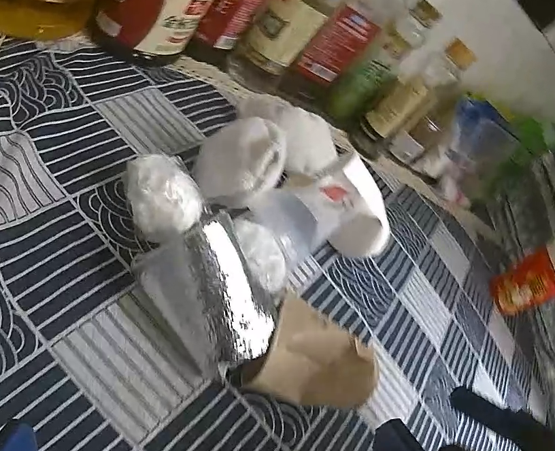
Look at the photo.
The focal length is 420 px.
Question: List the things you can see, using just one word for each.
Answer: Bottles, cup, foil, paper, can, tablecloth

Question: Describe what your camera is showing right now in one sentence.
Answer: A pile of crumpled white paper, a paper cup, silvery foil and a piece of brown paper or card lies on a dark blue and white patterned cloth, with a row of bottles behind it.

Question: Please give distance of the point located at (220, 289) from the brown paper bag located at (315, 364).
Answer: approximately 0.082 meters

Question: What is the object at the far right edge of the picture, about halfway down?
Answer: A red can-like container

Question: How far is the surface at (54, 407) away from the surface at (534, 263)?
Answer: approximately 0.623 meters

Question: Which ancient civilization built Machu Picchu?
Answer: The Inca

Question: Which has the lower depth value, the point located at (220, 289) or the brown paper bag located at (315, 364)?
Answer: the point located at (220, 289)

